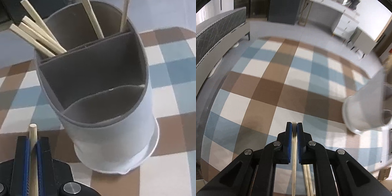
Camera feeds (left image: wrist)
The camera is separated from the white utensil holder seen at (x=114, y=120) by 203mm.
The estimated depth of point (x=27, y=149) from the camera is 105mm.
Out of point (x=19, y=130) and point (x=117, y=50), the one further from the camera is point (x=19, y=130).
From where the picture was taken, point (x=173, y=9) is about 1320mm away.
